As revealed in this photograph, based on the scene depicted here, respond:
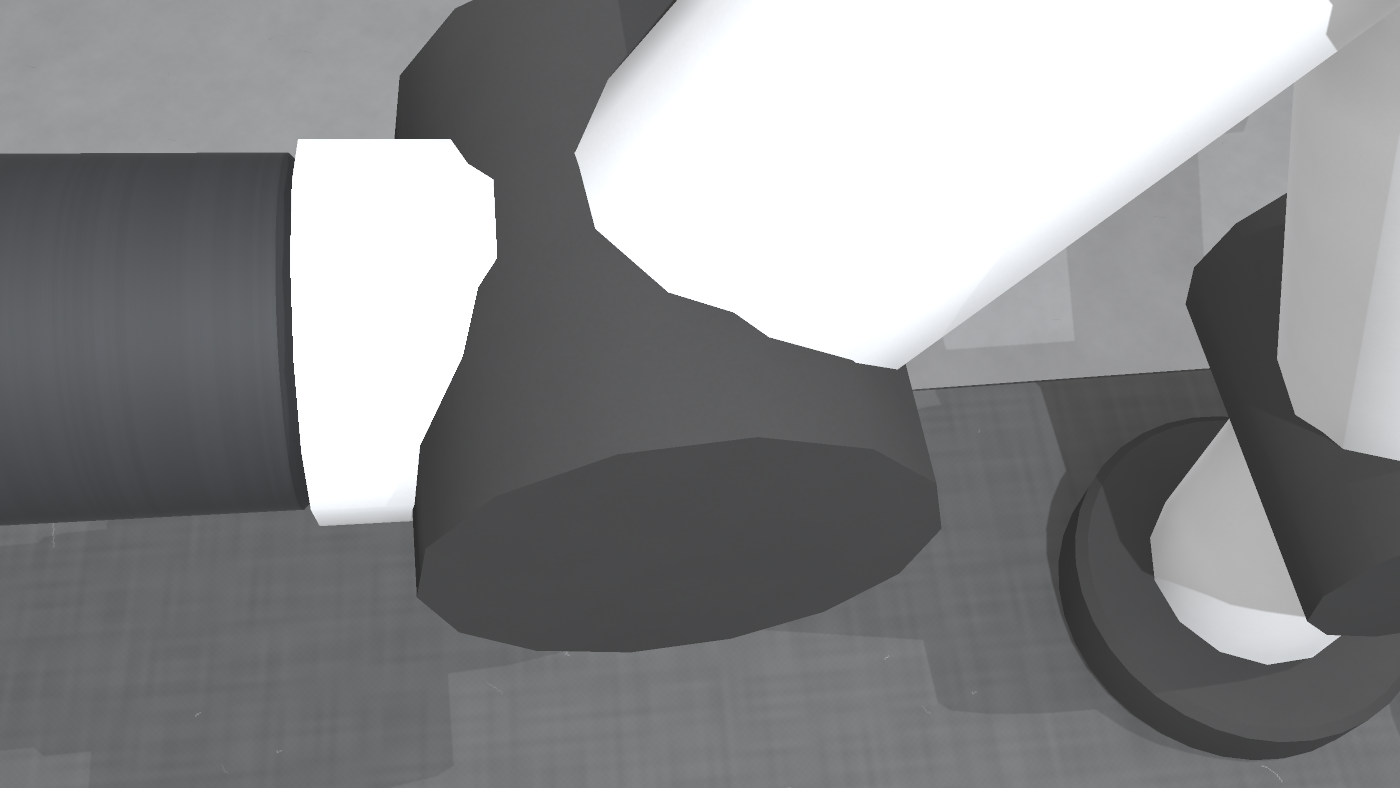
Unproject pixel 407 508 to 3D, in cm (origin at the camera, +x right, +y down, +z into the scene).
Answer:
(-5.8, 2.3, 26.7)

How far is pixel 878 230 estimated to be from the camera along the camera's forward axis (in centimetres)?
21.5

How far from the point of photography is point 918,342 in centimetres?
24.7

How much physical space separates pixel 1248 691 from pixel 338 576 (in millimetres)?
360

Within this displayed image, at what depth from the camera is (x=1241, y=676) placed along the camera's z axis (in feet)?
1.658

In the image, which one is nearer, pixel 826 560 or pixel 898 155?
pixel 898 155

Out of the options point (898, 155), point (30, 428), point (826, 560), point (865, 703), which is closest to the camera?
point (898, 155)

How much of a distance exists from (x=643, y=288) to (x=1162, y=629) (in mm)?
352

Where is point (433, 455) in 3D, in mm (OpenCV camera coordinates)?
(-49, 11, 246)

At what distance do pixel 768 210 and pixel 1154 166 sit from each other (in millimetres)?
61

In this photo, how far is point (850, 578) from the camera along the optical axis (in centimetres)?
28.7

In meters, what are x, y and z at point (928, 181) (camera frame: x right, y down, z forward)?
(0.035, -0.033, 0.207)

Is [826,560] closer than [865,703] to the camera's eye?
Yes

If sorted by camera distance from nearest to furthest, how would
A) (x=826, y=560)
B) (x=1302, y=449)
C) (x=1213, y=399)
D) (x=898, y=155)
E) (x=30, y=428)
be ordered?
(x=898, y=155), (x=30, y=428), (x=826, y=560), (x=1302, y=449), (x=1213, y=399)

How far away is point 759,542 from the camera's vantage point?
262 mm

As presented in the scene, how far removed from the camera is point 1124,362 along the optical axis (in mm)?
1522

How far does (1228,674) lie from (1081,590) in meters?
0.061

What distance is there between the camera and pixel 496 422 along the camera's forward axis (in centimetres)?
23.3

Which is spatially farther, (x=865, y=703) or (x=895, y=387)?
(x=865, y=703)

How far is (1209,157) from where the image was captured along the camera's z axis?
1.667 m

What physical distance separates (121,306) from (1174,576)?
1.308ft

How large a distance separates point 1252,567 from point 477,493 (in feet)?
1.061

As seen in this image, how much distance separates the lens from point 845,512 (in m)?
0.255
